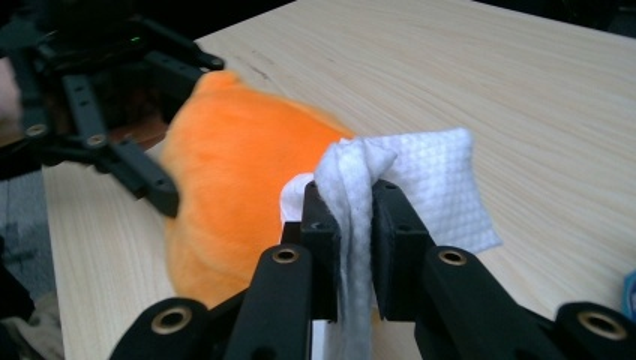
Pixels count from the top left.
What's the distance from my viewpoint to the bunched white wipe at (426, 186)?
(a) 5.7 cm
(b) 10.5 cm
b
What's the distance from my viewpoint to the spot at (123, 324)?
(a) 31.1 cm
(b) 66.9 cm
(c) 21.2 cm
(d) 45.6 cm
c
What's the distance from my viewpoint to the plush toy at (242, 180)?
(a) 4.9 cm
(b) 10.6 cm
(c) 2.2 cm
b
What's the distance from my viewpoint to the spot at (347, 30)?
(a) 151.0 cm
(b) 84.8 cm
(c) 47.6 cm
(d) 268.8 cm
c
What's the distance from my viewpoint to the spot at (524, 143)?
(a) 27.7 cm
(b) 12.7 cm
a
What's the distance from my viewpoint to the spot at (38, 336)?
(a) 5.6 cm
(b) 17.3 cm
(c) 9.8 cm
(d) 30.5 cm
d
